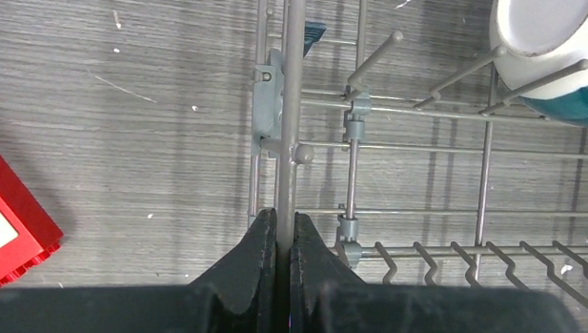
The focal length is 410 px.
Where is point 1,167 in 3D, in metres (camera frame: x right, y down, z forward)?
(-0.165, 0.001, 0.228)

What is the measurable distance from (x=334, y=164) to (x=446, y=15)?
0.127 m

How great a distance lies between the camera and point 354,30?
270 mm

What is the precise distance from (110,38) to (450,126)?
0.229 m

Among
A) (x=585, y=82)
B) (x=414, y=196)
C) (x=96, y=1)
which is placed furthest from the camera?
(x=414, y=196)

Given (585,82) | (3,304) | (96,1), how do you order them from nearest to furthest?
(3,304) → (585,82) → (96,1)

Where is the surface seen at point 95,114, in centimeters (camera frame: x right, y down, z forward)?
(-11.9, -3.1, 24.4)

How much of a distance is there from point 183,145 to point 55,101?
0.077m

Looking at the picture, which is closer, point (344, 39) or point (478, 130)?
point (344, 39)

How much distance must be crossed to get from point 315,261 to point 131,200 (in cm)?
19.1

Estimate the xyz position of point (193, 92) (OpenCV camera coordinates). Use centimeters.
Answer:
(-6.2, -4.6, 25.4)

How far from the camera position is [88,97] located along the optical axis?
0.795ft

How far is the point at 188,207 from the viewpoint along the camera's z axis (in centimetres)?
26.1

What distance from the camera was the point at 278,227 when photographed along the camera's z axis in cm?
11.9

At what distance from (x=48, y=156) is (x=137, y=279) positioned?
3.64 inches

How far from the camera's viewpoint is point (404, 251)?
29.4 cm

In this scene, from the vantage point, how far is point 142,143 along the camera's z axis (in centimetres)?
25.1

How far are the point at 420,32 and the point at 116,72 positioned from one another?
0.198m

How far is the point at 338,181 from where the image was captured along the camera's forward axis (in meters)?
0.279

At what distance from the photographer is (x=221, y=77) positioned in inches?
10.10

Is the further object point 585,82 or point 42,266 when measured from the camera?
point 42,266

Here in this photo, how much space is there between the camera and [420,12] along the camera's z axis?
0.912 feet

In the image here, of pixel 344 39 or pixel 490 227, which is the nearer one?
pixel 344 39
